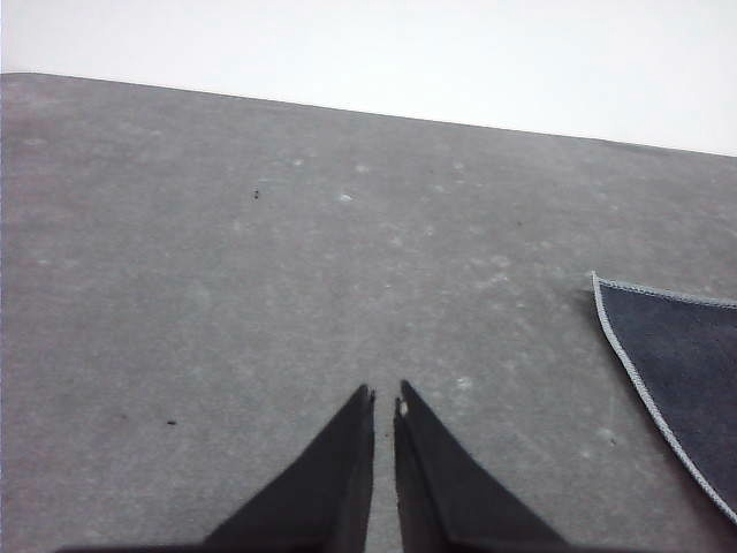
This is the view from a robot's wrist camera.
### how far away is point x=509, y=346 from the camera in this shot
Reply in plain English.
The range from the camera to point x=509, y=346 is 33.3cm.

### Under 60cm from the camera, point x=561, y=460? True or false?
True

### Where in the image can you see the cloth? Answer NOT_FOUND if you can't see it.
x=685, y=369

